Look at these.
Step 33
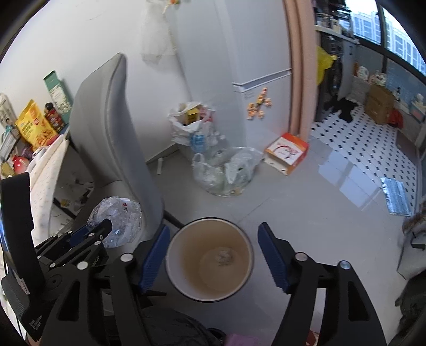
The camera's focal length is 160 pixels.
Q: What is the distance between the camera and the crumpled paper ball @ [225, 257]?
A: Approximately 59 cm
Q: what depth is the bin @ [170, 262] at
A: Approximately 42 cm
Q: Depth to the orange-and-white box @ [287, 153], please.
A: Approximately 95 cm
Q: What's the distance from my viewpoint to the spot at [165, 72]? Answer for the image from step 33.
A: Approximately 87 cm
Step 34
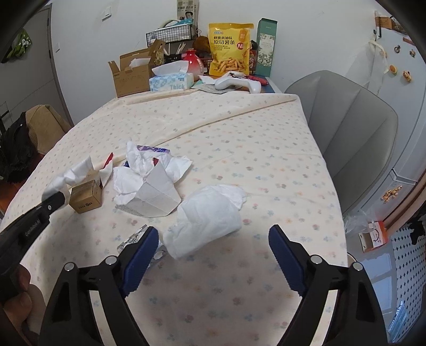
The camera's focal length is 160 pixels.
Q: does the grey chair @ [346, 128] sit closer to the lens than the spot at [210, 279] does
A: No
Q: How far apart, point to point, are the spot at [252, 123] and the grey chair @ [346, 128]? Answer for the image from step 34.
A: Approximately 38 cm
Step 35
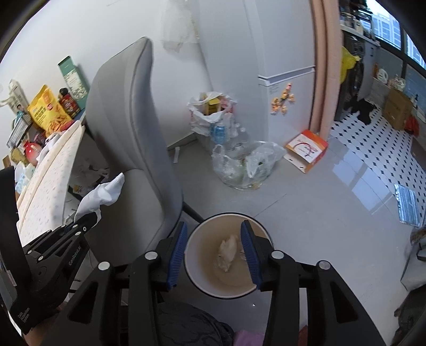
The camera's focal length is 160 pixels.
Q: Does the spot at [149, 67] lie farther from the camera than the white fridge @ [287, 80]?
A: No
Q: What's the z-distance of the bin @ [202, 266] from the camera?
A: Approximately 51 cm
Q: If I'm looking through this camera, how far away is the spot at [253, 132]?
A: Approximately 93 cm
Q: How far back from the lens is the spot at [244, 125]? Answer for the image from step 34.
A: Approximately 32 cm
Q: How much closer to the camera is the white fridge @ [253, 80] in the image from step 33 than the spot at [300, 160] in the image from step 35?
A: 29 cm
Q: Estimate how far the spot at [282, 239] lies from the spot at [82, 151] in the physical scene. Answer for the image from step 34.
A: Approximately 40 cm
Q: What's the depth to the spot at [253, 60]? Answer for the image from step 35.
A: Approximately 55 cm
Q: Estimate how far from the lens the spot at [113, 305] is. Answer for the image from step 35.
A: Approximately 5 cm
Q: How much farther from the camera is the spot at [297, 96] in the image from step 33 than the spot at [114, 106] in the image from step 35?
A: 40 cm
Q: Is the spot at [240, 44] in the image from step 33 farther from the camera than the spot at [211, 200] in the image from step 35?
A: No
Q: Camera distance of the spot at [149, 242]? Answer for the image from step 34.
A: Approximately 9 cm
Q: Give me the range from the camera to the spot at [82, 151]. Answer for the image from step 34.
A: Approximately 28 cm
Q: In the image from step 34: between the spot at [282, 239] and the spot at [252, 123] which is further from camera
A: The spot at [252, 123]
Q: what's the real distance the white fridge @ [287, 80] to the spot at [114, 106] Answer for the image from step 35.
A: Approximately 77 cm
